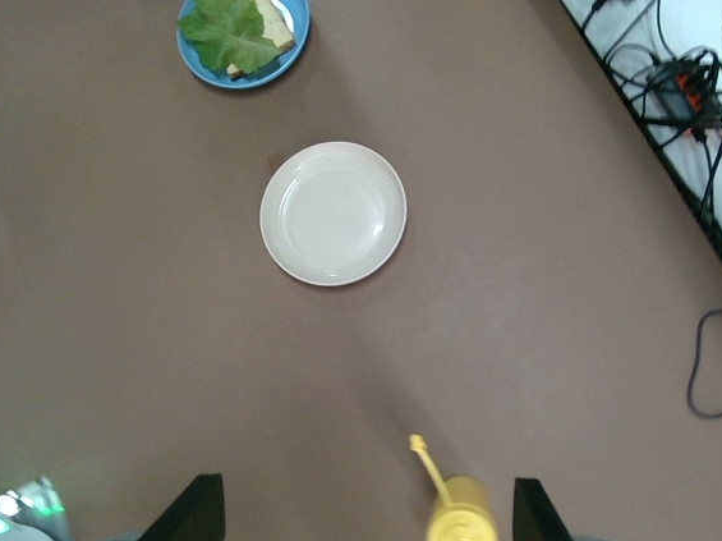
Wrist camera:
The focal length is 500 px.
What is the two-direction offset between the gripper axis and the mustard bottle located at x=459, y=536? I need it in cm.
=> Shift 6.2cm to the right and 17.7cm down.
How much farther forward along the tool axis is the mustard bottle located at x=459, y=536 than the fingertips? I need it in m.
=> Around 0.262m to go.
